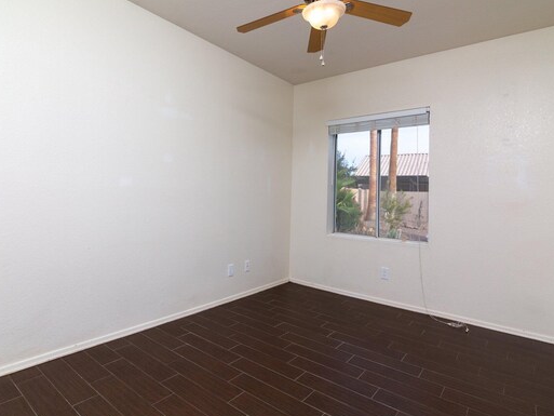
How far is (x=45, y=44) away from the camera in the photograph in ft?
6.88

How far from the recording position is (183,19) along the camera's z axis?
2.77m

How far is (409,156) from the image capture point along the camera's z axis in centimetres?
358

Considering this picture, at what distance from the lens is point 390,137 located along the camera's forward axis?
12.2 feet

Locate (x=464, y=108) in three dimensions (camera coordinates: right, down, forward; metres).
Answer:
(1.77, -0.94, 3.16)

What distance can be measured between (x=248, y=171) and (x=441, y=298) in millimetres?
2393

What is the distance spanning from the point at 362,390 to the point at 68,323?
204cm

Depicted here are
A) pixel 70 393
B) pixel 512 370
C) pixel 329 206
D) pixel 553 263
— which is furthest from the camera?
pixel 329 206

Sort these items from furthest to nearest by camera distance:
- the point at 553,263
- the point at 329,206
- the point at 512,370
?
1. the point at 329,206
2. the point at 553,263
3. the point at 512,370

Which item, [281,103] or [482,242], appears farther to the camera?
[281,103]

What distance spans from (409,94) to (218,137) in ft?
6.70

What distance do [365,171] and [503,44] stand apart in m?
1.67

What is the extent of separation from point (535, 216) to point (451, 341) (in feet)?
4.23

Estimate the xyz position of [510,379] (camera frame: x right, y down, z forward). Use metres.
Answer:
(1.52, 1.13, 2.17)

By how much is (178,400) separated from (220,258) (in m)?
1.69

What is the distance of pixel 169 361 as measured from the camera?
2209 mm

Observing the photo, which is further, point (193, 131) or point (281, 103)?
point (281, 103)

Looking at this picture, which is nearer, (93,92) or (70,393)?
(70,393)

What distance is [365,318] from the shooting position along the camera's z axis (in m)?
3.17

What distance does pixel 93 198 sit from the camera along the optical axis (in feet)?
7.74

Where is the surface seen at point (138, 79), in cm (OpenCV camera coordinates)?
(-114, -105, 262)

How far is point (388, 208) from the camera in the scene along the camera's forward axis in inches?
147

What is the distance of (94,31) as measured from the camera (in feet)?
7.67
